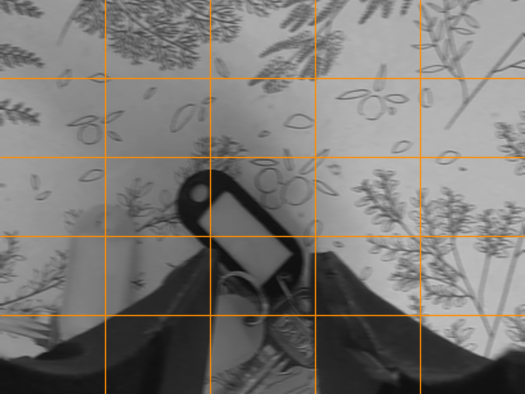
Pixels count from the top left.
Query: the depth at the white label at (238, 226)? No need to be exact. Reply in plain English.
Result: Depth: 161 millimetres.
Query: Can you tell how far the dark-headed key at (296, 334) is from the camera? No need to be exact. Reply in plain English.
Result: Looks like 156 millimetres.
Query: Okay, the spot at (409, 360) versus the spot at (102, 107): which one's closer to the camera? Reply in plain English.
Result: Looks like the spot at (409, 360).
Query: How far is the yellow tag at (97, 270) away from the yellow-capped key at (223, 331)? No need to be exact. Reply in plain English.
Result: I get 46 millimetres.
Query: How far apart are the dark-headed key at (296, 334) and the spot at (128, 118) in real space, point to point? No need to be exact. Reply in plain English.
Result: They're about 90 millimetres apart.
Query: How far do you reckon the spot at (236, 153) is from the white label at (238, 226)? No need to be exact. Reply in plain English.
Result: 24 millimetres
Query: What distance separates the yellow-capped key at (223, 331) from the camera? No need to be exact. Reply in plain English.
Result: It's about 155 millimetres away.
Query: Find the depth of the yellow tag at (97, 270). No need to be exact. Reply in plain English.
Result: Estimated at 162 millimetres.
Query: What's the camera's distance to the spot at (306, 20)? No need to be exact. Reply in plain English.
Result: Maybe 165 millimetres.
